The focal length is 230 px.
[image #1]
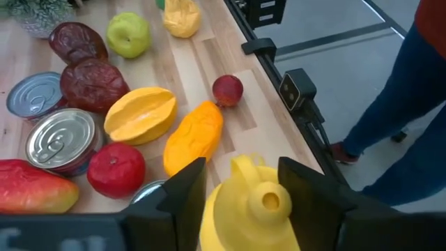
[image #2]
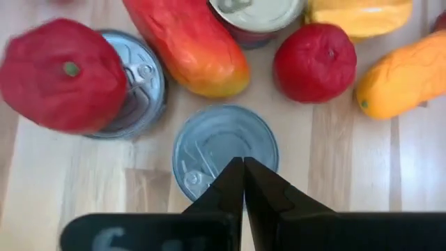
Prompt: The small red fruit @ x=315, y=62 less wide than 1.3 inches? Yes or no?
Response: No

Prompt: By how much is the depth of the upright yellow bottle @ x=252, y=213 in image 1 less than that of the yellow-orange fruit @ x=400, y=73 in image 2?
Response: 4.0 inches

